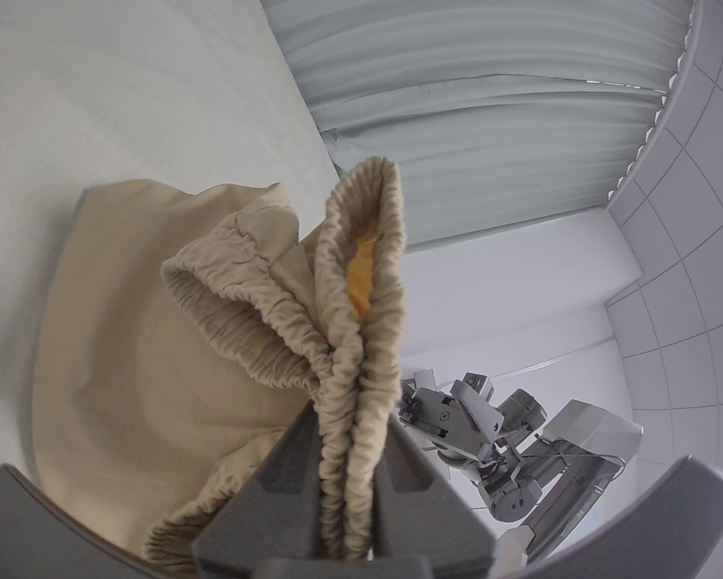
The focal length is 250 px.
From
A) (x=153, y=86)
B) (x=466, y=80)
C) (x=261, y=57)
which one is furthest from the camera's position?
(x=466, y=80)

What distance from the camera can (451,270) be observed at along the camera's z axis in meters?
2.124

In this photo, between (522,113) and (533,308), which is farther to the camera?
(533,308)

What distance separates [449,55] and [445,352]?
2.317 meters

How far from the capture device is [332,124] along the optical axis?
3.451 feet

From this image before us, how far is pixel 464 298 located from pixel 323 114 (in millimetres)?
1814

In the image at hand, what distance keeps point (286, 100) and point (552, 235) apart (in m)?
2.438

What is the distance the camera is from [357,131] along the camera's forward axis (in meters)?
1.137

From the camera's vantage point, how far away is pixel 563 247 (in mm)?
1947

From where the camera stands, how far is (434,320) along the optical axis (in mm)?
2193

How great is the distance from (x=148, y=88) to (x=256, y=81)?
14.85 inches

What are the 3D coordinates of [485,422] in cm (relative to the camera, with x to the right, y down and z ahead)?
(10.5, 11.1, 18.4)

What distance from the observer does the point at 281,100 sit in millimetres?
586

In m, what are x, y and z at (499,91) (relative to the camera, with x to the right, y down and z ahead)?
(0.686, -0.931, 0.891)

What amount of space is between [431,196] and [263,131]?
1371 millimetres

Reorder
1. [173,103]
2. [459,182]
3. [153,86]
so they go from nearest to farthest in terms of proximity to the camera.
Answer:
1. [153,86]
2. [173,103]
3. [459,182]

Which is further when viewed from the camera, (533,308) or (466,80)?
(533,308)

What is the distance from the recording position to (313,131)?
0.960 m

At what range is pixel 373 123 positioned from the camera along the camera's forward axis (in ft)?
3.646

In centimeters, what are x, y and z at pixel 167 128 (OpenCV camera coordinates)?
(-20.2, -16.8, 18.2)

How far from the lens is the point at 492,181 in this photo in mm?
1502

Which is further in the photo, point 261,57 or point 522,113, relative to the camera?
point 522,113

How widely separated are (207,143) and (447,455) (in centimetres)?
47.8
